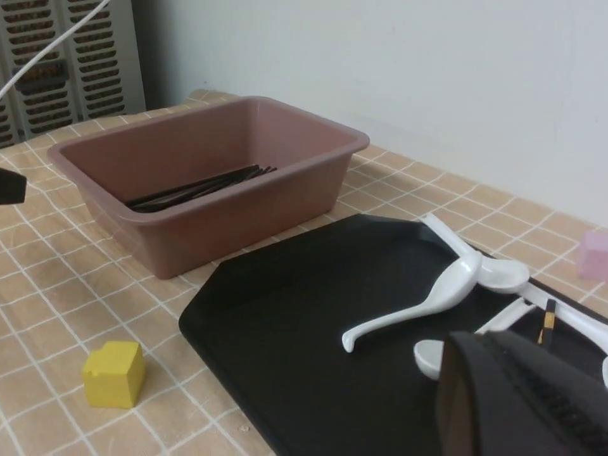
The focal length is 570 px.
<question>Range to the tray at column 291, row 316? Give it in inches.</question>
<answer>I'd estimate 20.6 in.</answer>
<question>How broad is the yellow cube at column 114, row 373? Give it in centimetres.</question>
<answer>Probably around 4.9 cm.</answer>
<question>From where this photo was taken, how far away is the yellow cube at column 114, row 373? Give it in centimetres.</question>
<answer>I'd say 42.8 cm.</answer>
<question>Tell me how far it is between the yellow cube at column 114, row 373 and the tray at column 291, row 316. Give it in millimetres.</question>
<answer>I get 170 mm.</answer>
